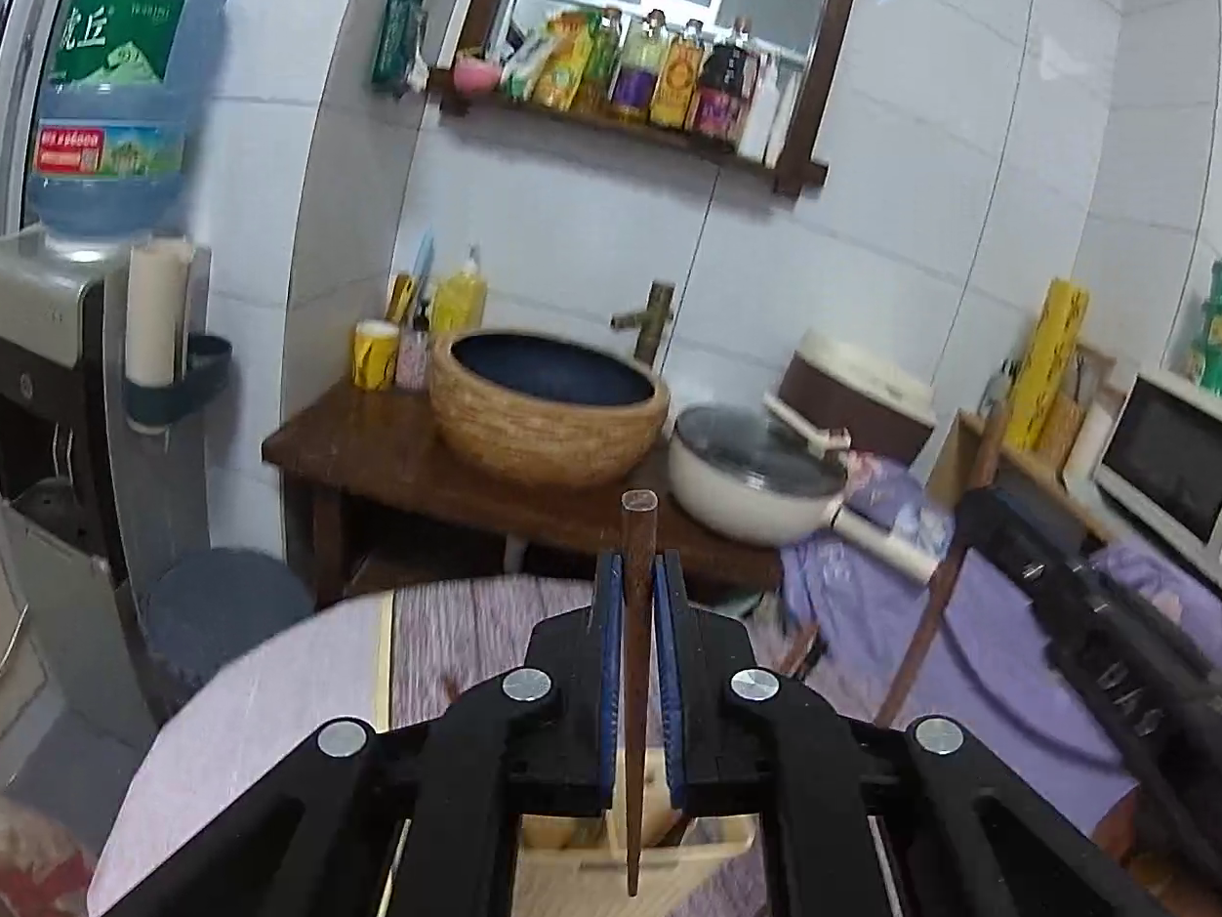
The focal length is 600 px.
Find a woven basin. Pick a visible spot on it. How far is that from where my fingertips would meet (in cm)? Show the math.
Where the fingertips would meet: at (632, 569), depth ≈ 13.1 cm
Woven basin: at (549, 407), depth ≈ 79.2 cm
Ahead = object depth - fingertip depth = 79.2 - 13.1 = 66.1 cm
Right of the fingertips ≈ -11.1 cm
Down from the fingertips ≈ -4.2 cm
Distance = √(ahead² + right² + down²) = √(66.1² + (-11.1)² + (-4.2)²) = 67.2 cm
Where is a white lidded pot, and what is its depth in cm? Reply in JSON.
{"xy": [756, 476], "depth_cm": 81.6}
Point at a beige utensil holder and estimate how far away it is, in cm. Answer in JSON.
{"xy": [605, 891], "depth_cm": 25.8}
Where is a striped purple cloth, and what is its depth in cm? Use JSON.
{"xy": [459, 642], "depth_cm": 53.6}
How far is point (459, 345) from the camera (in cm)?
96.1
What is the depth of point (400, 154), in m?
1.004
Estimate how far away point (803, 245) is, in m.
1.139
